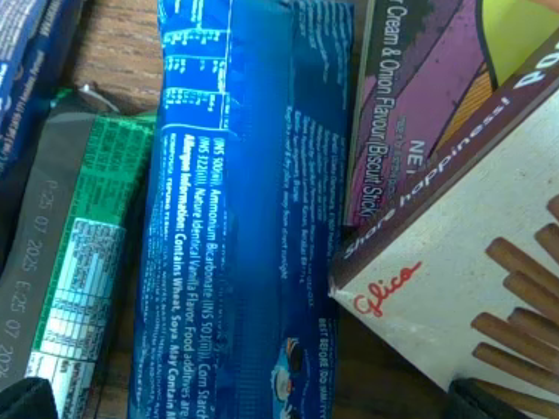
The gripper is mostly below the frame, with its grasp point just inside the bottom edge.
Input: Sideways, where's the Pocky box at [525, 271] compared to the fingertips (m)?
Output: right 0.046 metres
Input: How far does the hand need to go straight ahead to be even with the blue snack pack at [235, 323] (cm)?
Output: about 0.6 centimetres
